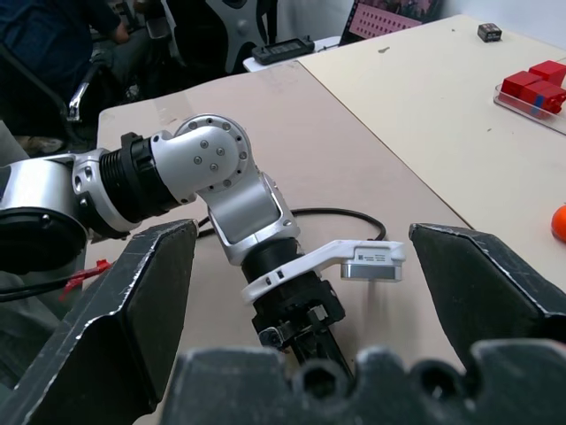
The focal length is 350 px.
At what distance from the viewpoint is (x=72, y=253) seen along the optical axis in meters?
0.230

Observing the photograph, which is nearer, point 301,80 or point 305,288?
point 305,288

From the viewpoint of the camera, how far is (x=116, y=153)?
24.1cm

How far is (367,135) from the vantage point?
44.7cm

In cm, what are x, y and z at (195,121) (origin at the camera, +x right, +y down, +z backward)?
(-5.6, -6.1, -24.2)

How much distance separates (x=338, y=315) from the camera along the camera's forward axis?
0.705 feet

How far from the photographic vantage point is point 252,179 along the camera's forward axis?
254mm

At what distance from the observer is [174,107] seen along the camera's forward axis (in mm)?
583

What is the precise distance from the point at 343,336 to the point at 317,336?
5.7cm

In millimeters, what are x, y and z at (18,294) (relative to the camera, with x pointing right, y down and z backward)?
(-187, 60, -252)

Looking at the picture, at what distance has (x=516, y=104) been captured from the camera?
0.433 m

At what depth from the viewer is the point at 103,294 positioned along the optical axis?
61mm

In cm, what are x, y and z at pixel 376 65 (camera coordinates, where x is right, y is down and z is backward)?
(16.7, -24.6, -59.3)

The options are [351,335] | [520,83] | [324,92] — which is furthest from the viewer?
[324,92]

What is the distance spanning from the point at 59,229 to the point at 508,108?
1.667 ft

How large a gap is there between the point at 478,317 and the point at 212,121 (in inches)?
8.18

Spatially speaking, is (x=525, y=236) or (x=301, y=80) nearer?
(x=525, y=236)

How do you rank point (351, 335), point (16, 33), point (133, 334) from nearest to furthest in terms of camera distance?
point (133, 334)
point (351, 335)
point (16, 33)

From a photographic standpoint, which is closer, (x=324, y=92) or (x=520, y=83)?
(x=520, y=83)

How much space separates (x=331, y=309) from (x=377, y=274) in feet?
0.118

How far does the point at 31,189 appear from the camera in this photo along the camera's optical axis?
217mm

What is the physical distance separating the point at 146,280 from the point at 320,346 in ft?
0.573

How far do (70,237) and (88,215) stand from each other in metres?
0.020
